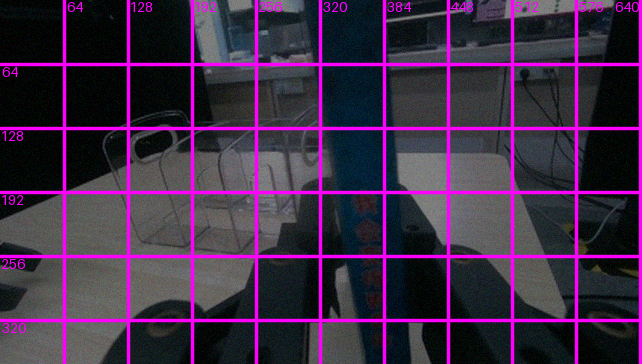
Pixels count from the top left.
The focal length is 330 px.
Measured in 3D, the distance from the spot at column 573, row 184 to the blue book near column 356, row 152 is one hundred ninety-two centimetres.
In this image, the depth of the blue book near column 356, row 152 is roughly six centimetres.
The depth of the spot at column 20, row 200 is one hundred three centimetres.
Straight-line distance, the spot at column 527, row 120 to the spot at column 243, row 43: two hundred fifteen centimetres.
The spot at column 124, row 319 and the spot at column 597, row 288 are one hundred thirty-nine centimetres apart.
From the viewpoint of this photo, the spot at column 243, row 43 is two hundred sixty-eight centimetres away.
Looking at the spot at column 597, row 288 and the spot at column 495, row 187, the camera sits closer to the spot at column 495, row 187.
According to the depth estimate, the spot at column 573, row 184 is one hundred fifty-five centimetres from the camera.
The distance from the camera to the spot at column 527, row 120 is one hundred fifty-two centimetres.
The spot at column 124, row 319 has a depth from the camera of thirty-one centimetres.
